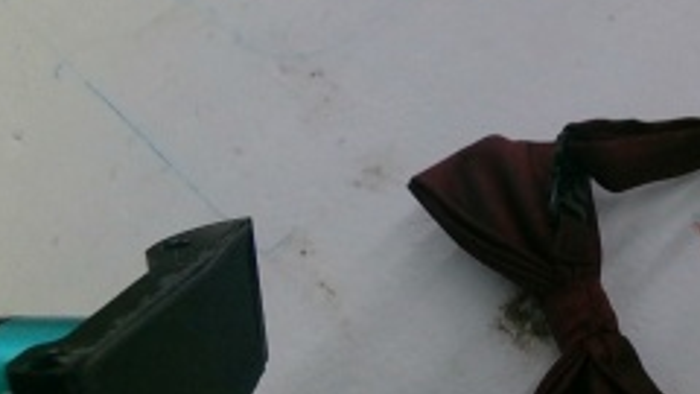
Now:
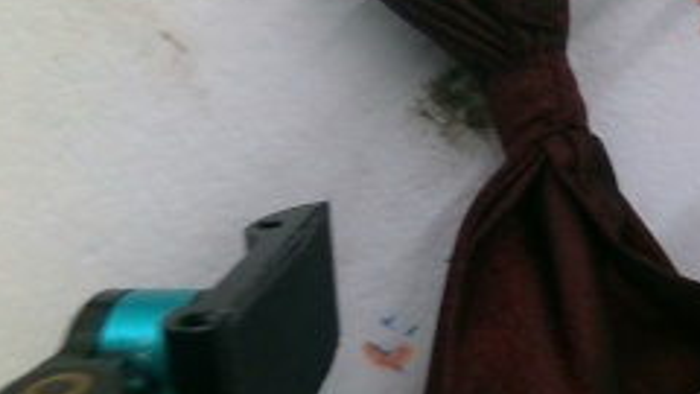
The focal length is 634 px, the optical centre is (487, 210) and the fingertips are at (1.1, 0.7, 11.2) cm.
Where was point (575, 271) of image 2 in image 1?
out of view
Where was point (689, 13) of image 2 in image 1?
[693, 240]
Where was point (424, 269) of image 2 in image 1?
out of view
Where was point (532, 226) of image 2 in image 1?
out of view
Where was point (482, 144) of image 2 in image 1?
[545, 347]
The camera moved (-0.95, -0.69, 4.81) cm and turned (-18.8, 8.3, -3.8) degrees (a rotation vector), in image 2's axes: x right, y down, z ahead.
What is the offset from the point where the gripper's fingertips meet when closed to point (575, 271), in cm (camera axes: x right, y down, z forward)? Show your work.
In image 1: out of view, so can't triangulate
Depth: about 9.4 cm
Right of the camera = (x - centre x) * depth / focal length = (575 - 487) * 9.4 / 634 = 1.3 cm
Down from the camera = (y - centre y) * depth / focal length = (271 - 210) * 9.4 / 634 = 0.9 cm
From the fingertips = (right, down, depth) - fingertips = (1.3, 0.9, 9.4) - (1.1, 0.7, 11.2) = (0.2, 0.2, -1.8) cm
If I closed now, would that point be between the fingertips? yes
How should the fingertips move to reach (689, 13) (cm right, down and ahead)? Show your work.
In image 1: (693, 240)
Lens distortion: small
Corrected for the turn = (693, 240) rotated by (18.8, -8.3, 3.8) degrees = (605, 41)
Shift in x = 605 - 689 = -84 px
Pixels from centre = 605 - 487 = 118 px
Depth = (focal length * move right - pixels from centre * move ahead) / shift = (634 * (-0.95) - 118 * 4.81) / (-84) = (-602.3 - 567.58) / (-84) = -1169.88 / (-84) = 13.9 cm
Right of the camera = (x - centre x) * depth / focal length = (689 - 487) * 13.9 / 634 = 4.4 cm
Down from the camera = (y - centre y) * depth / focal length = (13 - 210) * 13.9 / 634 = -4.3 cm
From the fingertips = (right, down, depth) - fingertips = (4.4, -4.3, 13.9) - (1.1, 0.7, 11.2) = (3.3, -5.0, 2.7) cm
If I closed now, would that point be between the fingertips? no
